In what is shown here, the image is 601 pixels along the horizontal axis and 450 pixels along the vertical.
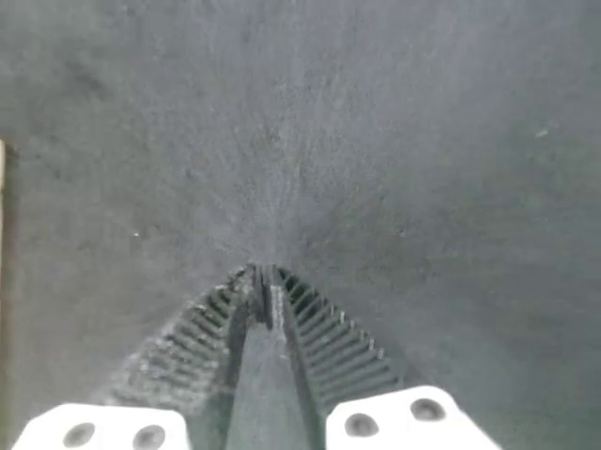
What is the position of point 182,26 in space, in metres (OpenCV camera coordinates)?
(-0.035, -0.059, 0.133)

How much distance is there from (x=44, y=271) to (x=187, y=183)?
0.057 m

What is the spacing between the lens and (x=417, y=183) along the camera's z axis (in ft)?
0.457

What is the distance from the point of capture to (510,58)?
0.134 m

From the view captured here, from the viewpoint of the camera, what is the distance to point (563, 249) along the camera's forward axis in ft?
0.468

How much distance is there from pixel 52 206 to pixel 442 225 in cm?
12.9

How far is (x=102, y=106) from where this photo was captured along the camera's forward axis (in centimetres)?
13.6

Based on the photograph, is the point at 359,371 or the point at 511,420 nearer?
the point at 359,371

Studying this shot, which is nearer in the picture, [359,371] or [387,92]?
[359,371]

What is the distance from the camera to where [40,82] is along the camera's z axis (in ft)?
0.444

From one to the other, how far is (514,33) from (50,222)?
160 mm

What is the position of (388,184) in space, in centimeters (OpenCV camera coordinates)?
(3.0, -1.1, 13.9)

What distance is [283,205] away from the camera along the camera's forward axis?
140 mm

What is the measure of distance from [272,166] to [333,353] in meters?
0.067

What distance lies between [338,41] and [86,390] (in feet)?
0.475

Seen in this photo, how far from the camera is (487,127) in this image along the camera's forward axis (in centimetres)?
13.7

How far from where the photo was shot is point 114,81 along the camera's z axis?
135 mm

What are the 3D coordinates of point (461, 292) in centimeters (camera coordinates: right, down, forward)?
(5.6, 2.5, 14.5)

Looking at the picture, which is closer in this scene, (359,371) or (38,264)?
(359,371)

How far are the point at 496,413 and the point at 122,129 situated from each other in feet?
0.525

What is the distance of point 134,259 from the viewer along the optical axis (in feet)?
0.469
